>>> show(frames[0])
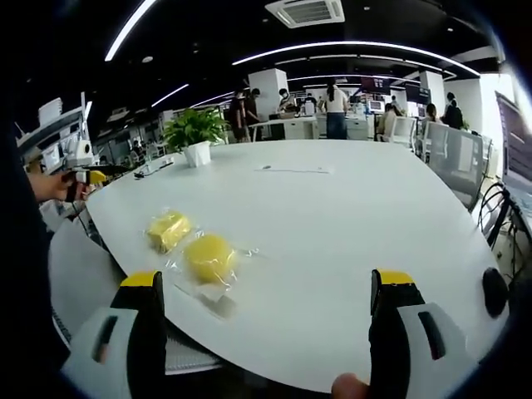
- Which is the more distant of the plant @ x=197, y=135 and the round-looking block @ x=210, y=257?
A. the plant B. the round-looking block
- A.
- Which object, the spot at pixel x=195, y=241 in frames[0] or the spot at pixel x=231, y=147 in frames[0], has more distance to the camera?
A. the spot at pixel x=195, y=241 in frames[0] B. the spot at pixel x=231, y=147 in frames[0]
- B.
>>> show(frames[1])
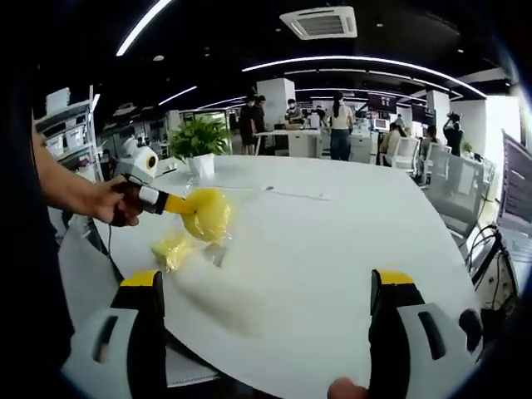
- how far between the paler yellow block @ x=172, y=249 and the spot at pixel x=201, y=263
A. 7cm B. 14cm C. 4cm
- A.
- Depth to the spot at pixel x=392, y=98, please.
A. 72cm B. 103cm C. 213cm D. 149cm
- C.
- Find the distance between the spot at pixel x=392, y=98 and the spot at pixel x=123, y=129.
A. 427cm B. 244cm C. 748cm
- C.
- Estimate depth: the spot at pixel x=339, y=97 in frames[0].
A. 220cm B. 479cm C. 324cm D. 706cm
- A.
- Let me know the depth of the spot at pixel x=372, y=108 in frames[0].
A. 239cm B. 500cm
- A.
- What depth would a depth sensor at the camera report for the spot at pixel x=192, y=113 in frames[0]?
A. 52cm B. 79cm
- B.
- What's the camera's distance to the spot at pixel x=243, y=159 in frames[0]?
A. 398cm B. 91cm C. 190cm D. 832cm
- B.
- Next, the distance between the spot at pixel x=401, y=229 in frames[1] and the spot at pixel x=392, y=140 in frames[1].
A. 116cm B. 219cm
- B.
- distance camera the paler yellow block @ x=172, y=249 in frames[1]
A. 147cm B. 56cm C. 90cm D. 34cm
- D.
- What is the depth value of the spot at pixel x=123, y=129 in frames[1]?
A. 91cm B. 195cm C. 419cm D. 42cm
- C.
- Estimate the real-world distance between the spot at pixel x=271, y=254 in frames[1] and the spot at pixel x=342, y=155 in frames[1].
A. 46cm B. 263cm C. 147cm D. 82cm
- B.
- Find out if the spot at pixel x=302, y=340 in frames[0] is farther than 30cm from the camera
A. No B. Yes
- A.
